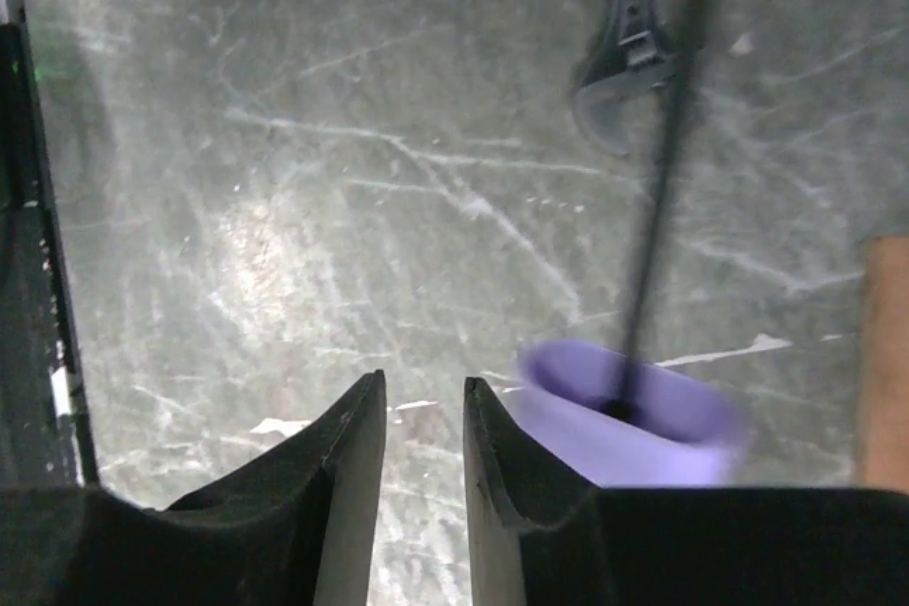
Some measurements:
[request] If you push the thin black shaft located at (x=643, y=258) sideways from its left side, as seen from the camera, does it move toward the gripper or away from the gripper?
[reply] away from the gripper
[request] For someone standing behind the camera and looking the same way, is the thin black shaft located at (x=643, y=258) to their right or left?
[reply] right
